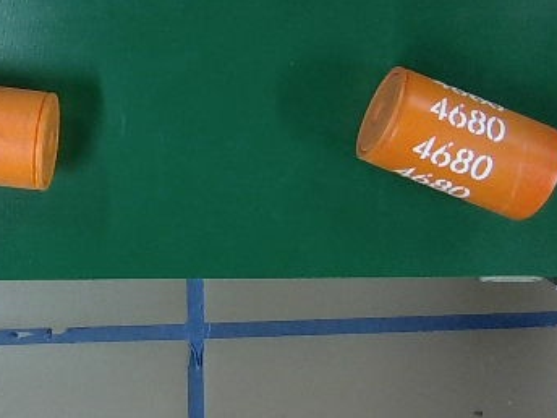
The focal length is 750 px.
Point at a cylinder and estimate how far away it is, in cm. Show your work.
Pixel: (452, 141)
Edge pixels: (444, 191), (480, 98)
Apparent size = sqrt((480 - 444)^2 + (191 - 98)^2) = 100 px
True size: about 4.5 cm
Distance = focal length * true size / apparent size = 750 * 4.5 / 100 = 33.8 cm
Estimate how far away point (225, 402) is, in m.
0.469
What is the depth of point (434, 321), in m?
0.459
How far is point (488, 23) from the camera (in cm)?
35.5
